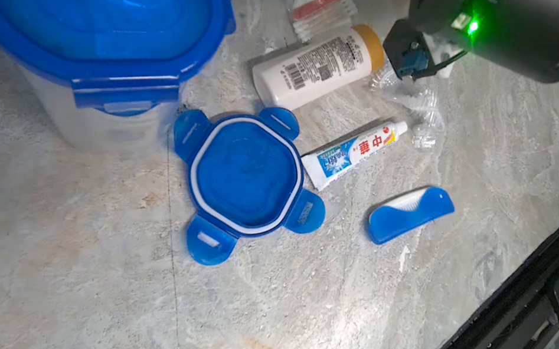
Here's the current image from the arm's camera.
the spot at 151,331 observed depth:
273 mm
d(the spot at 502,286, the spot at 318,206):
225 mm
range to the spot at 354,136:
344 mm
the spot at 25,344 → the spot at 151,331 length:
64 mm
point-to-point distance the spot at 185,160–the spot at 290,331:
139 mm
distance camera to the spot at 318,206:
318 mm
the spot at 502,286 distance from lens:
380 mm
